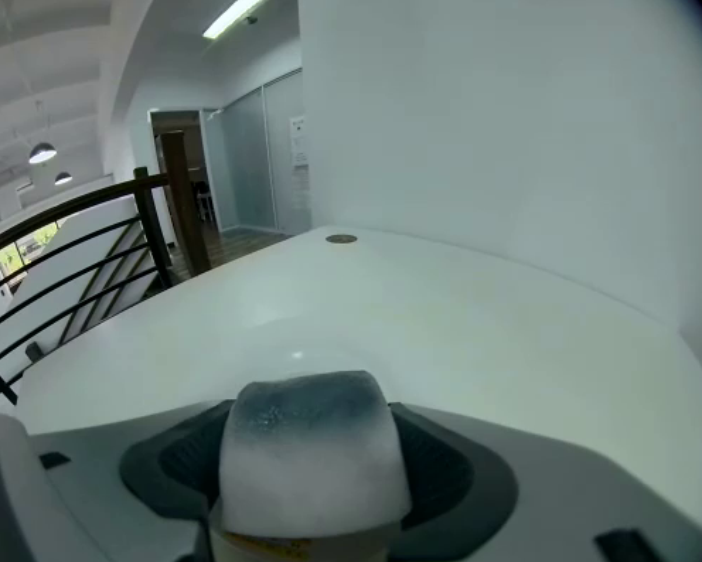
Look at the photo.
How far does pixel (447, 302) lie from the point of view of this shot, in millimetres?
Somewhere near 239 mm.
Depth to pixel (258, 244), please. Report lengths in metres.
I'd say 3.377 m.
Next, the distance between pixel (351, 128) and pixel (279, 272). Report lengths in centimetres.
It comes to 36.0 cm.
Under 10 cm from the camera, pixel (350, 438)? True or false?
true
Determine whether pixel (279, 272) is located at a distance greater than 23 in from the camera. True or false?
false
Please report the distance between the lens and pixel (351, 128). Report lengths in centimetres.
I'd estimate 41.6 cm.
